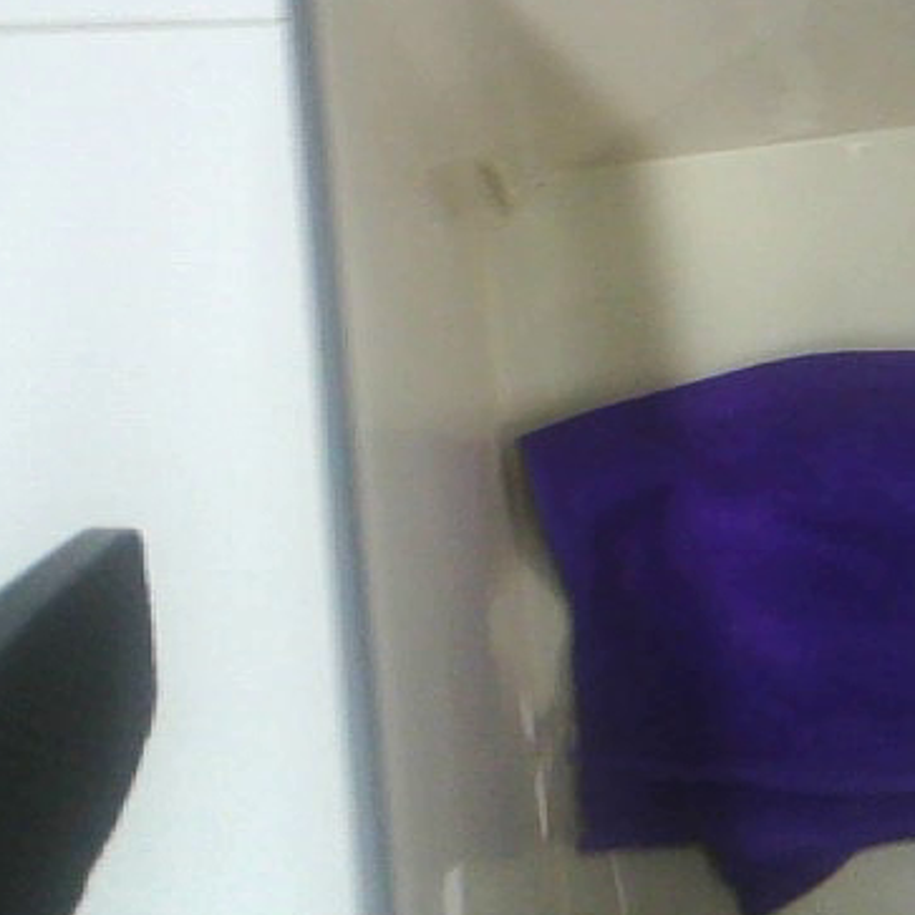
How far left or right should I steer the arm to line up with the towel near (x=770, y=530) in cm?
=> right: 7.3 cm
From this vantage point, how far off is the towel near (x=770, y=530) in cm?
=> 40.1 cm
